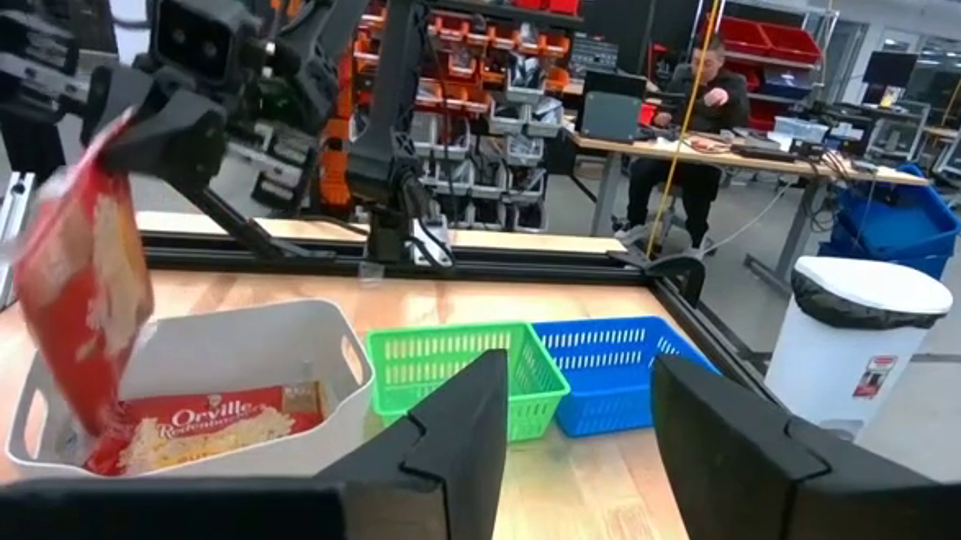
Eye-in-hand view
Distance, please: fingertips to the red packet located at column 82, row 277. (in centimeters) Looks like 27.5 cm.
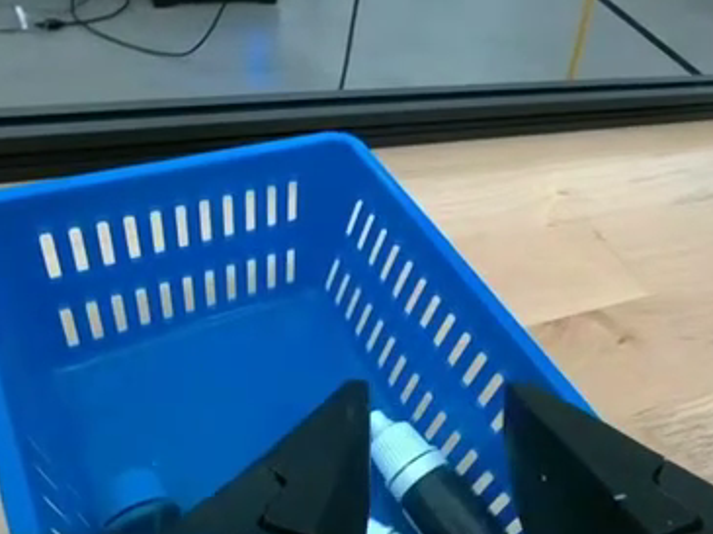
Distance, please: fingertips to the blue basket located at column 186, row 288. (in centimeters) Looks like 12.4 cm.
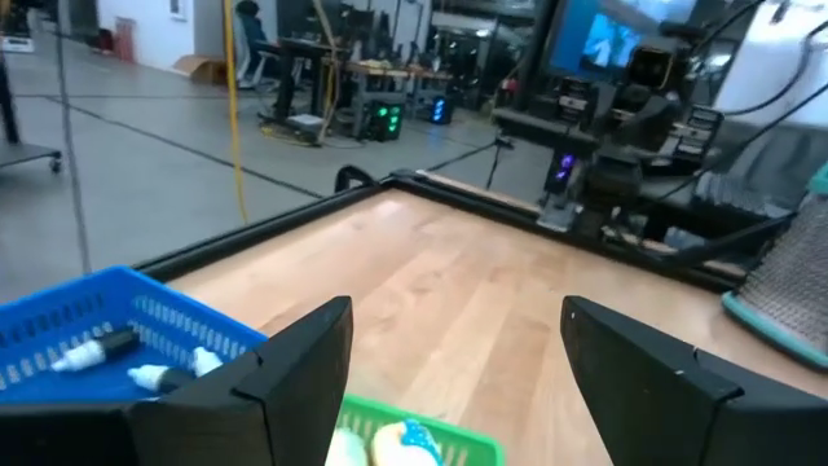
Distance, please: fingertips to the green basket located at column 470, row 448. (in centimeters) Looks like 16.1 cm.
